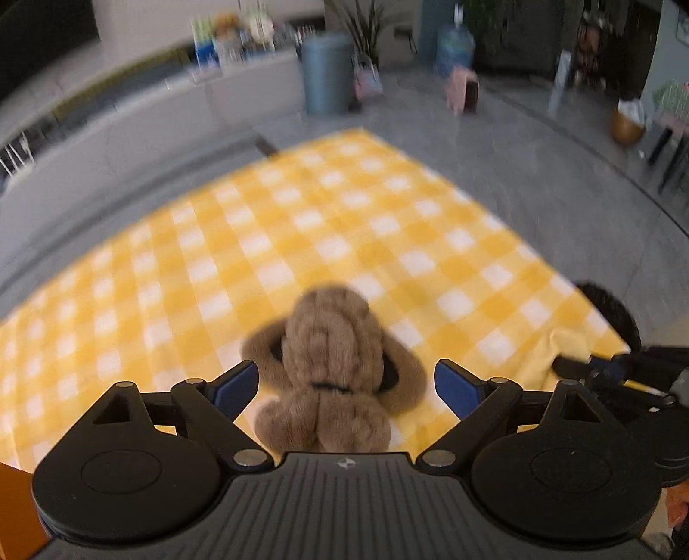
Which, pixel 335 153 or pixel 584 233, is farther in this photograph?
pixel 584 233

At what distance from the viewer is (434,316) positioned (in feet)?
0.890

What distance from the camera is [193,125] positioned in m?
1.232

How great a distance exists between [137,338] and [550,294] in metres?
0.406

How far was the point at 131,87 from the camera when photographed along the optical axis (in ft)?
3.557

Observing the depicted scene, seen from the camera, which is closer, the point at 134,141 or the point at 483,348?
the point at 483,348

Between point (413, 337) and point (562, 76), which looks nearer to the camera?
point (413, 337)

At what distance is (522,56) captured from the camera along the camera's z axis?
1918 millimetres

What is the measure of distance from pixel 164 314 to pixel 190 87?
132.3cm

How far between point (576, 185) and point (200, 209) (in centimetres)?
147.7

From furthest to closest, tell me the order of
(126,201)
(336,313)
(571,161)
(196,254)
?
(571,161) → (126,201) → (196,254) → (336,313)

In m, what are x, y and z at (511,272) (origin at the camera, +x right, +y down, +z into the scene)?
(0.167, -0.016, 0.297)

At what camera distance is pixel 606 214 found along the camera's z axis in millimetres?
1021

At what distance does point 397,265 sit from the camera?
0.302m

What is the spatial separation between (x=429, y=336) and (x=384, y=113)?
1494 mm

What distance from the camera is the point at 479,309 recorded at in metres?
0.273

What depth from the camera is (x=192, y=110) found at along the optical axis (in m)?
1.173

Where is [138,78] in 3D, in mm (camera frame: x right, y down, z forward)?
(-1017, -1017, 1070)

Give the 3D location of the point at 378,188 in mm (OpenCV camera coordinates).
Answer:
(38, -118, 372)

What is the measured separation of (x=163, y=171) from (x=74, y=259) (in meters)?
0.551

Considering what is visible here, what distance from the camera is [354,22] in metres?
1.308

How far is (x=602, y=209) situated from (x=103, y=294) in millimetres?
1609

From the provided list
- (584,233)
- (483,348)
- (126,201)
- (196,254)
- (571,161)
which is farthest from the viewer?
(571,161)
